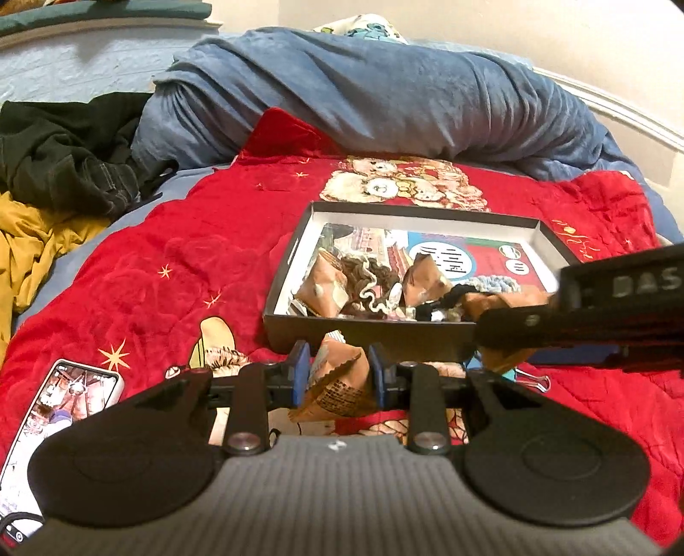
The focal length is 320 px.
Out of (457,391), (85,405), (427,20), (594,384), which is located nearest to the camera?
(457,391)

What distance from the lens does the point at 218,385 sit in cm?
9.1

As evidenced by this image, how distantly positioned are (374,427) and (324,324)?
0.076m

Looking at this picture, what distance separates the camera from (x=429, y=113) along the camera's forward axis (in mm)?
591

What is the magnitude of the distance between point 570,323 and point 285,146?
0.652 m

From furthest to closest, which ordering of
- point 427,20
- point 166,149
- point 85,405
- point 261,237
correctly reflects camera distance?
point 427,20 → point 166,149 → point 261,237 → point 85,405

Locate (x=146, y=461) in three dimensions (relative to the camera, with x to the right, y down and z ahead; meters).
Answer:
(-0.038, 0.038, 0.047)

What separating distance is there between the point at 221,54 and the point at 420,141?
1.606 feet

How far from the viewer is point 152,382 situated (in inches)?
7.46

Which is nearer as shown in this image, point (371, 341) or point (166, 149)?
point (371, 341)

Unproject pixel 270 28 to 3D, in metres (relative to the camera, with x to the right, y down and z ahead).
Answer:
(-0.167, -0.598, 0.601)

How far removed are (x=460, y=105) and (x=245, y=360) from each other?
64.5 centimetres

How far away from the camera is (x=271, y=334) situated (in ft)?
0.735

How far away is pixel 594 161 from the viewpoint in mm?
626

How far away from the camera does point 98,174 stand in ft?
1.450

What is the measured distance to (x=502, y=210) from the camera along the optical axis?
48.8 cm

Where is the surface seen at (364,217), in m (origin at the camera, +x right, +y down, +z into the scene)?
(0.033, -0.069, 0.397)

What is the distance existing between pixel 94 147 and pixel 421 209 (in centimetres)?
64.4

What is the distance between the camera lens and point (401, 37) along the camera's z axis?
84.5cm

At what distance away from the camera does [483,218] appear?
38.3cm

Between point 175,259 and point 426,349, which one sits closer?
point 426,349

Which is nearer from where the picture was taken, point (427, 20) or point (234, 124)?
point (234, 124)

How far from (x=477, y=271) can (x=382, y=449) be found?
30.7 centimetres
